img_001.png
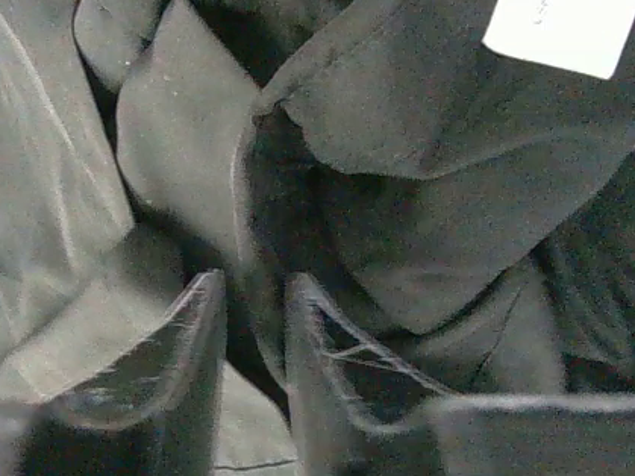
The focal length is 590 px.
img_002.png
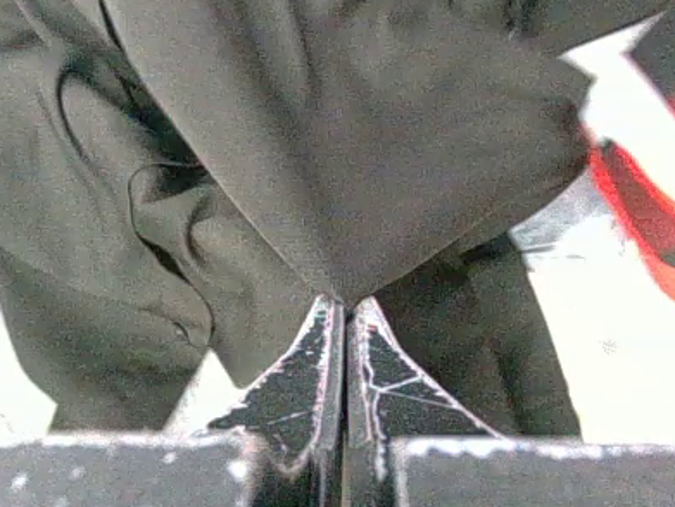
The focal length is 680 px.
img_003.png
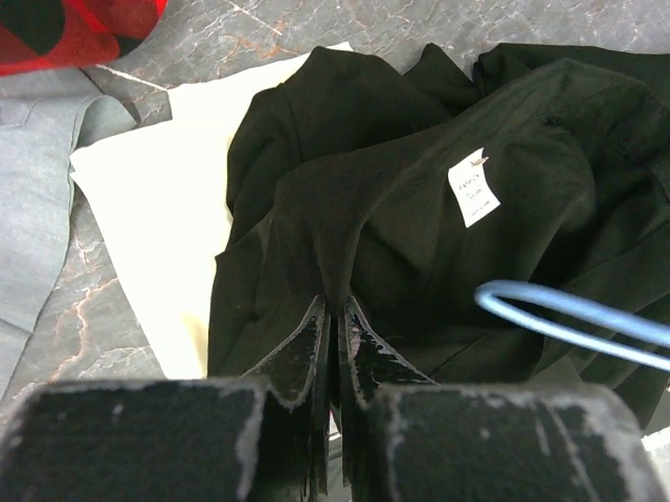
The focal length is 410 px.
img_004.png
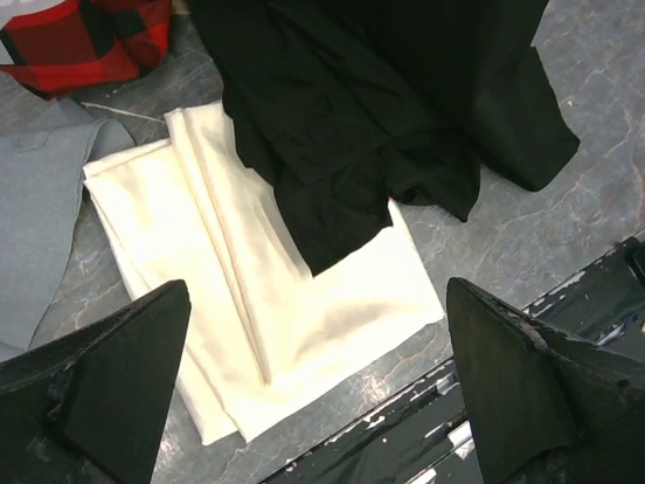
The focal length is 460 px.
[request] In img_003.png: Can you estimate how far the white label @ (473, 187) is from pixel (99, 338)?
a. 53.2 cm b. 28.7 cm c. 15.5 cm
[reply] b.
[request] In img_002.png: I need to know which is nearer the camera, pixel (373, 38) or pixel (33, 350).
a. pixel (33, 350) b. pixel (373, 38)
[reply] b.
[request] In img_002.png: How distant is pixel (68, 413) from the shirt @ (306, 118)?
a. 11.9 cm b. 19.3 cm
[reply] b.
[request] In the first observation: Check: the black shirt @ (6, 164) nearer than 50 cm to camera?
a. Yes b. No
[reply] a.
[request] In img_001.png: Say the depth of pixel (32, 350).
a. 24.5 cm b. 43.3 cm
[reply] a.
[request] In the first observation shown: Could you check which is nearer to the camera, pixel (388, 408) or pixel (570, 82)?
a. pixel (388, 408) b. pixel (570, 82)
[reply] a.
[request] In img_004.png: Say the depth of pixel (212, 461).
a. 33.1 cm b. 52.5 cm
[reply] a.
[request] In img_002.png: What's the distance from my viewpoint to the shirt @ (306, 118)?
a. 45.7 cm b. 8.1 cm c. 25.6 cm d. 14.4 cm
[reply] c.
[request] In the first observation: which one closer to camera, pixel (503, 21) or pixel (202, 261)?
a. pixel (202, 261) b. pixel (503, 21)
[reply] b.
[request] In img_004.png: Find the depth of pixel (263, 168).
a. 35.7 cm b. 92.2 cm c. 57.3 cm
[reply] a.
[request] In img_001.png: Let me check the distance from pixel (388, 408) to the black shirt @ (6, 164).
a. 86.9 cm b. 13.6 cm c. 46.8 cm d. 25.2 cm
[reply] d.
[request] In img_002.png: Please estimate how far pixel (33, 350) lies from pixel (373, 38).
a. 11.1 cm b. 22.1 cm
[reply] b.
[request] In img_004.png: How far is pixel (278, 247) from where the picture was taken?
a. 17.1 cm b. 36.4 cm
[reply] b.
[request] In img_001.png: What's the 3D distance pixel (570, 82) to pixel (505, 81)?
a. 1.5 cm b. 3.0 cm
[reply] a.
